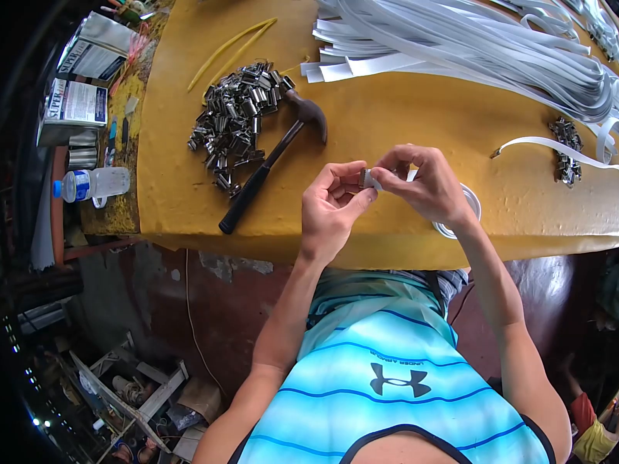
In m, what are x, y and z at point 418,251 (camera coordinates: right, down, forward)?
(0.183, 0.034, 0.370)

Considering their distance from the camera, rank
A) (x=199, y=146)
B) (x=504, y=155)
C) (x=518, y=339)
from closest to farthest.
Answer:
1. (x=518, y=339)
2. (x=504, y=155)
3. (x=199, y=146)

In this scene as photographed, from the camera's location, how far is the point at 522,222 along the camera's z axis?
292mm

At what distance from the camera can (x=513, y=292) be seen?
0.251 metres

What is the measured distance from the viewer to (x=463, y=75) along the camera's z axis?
0.258 metres

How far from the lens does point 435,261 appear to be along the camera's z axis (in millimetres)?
380

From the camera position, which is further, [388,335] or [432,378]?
[388,335]

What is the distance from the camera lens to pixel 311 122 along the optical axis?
0.320 metres

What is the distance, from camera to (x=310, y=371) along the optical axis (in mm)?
265

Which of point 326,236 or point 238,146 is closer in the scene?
point 326,236

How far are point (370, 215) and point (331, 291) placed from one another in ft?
0.623

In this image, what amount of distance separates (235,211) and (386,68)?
0.322 m

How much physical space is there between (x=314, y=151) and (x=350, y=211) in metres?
0.127

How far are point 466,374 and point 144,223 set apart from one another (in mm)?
657

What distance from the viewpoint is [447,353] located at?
291mm

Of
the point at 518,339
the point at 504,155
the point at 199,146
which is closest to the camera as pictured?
the point at 518,339

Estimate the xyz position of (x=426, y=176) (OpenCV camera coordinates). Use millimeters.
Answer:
(126, -62, 232)

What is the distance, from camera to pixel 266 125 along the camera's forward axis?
34.9cm

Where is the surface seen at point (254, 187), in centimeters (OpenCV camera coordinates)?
(-8.7, -7.0, 36.5)

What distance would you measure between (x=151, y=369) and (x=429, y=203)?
2.301 metres

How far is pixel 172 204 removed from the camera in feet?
1.368

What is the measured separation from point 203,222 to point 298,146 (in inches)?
8.60

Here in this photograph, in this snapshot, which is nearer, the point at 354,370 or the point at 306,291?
the point at 354,370
